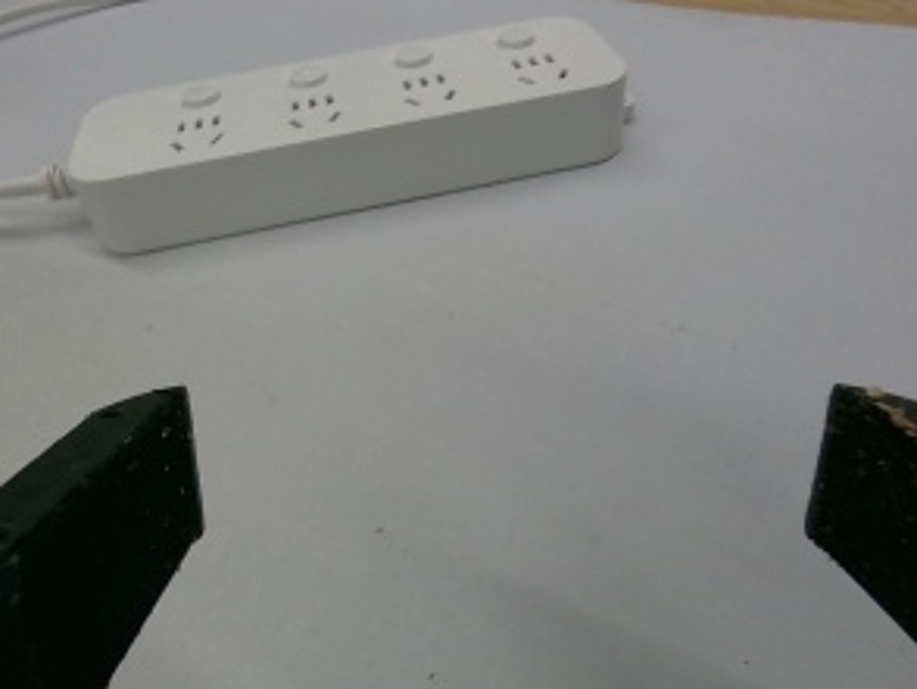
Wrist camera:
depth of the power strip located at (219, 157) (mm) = 226
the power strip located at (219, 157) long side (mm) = 192
